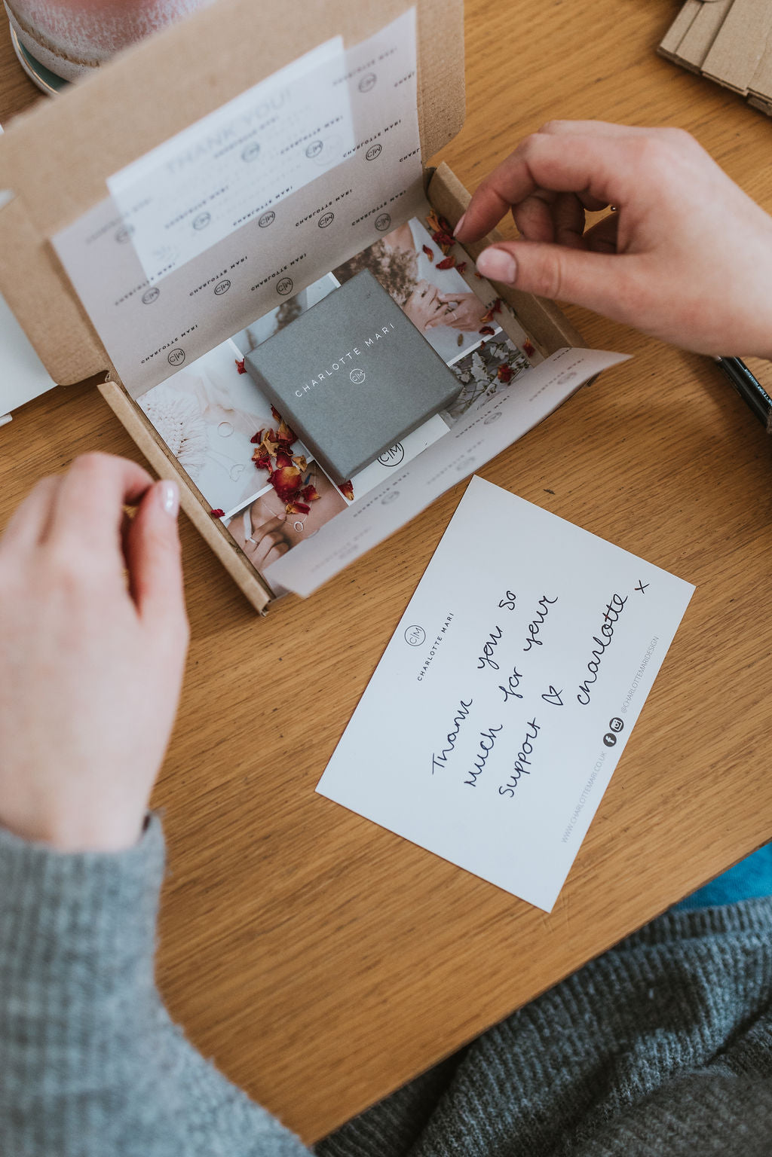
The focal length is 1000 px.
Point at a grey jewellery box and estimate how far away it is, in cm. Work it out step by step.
Pixel: (353, 376)
Edge pixels: (246, 362), (457, 390)
Apparent size = √((457 - 246)² + (390 - 362)²) = 213 px
Real size ≈ 10.0 cm
Distance = focal length · real size / apparent size = 1000 · 10.0 / 213 = 46.9 cm
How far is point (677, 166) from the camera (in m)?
0.453
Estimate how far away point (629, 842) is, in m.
0.466
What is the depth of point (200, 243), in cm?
43.4
